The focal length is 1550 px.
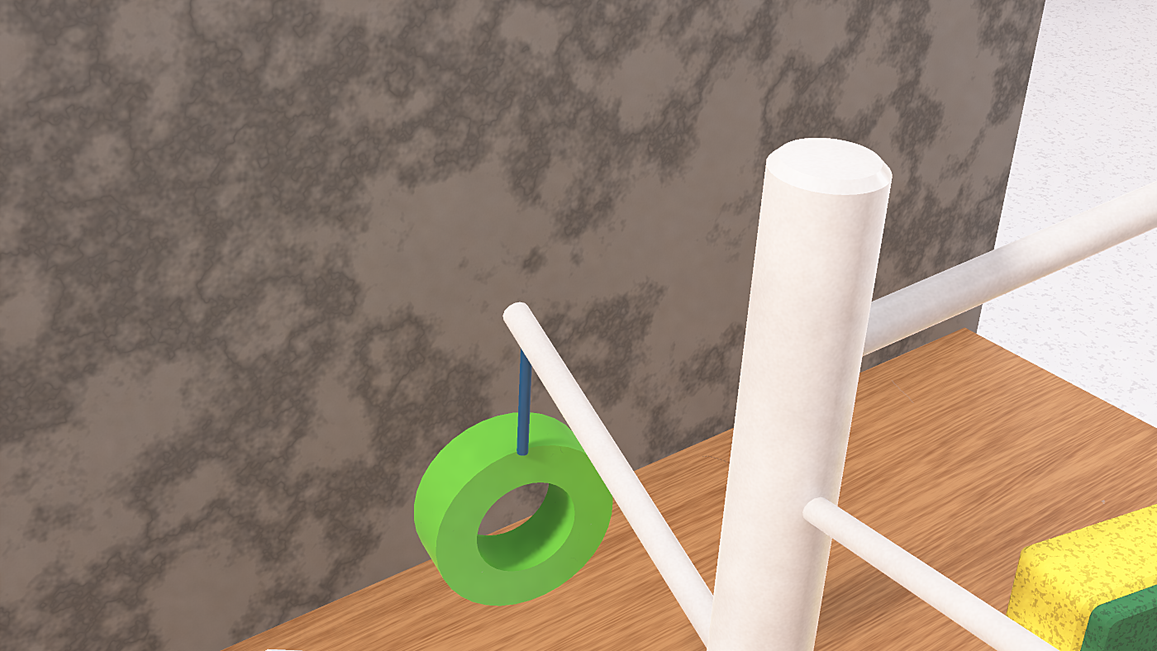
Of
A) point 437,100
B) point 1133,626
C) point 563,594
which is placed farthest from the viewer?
point 563,594

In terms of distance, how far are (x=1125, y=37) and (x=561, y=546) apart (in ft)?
10.538

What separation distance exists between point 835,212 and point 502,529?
38.7 centimetres

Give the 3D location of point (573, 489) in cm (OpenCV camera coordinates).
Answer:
(-0.1, 4.9, 46.5)

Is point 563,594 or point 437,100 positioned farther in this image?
point 563,594

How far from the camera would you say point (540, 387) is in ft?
2.034

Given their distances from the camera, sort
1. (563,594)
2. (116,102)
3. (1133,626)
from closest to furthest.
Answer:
(1133,626)
(116,102)
(563,594)

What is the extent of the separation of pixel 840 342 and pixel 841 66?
38.8 cm

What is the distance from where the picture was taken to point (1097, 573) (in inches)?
14.15

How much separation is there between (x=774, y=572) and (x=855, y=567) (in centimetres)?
32.7

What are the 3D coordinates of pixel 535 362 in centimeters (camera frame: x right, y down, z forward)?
(-1.2, 1.0, 41.8)

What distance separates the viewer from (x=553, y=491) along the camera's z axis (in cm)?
48.2

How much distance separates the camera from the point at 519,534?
0.485 m

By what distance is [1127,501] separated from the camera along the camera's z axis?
0.682 meters

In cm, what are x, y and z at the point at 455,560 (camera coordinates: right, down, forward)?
(-3.6, 7.0, 45.8)

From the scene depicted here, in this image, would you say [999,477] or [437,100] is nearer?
[437,100]

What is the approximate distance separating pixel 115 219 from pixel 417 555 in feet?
0.683

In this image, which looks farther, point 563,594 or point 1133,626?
point 563,594

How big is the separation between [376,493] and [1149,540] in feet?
0.994

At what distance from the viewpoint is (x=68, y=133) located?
445 millimetres

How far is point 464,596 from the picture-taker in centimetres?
46.6

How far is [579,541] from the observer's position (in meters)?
0.476

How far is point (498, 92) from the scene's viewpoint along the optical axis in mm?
541
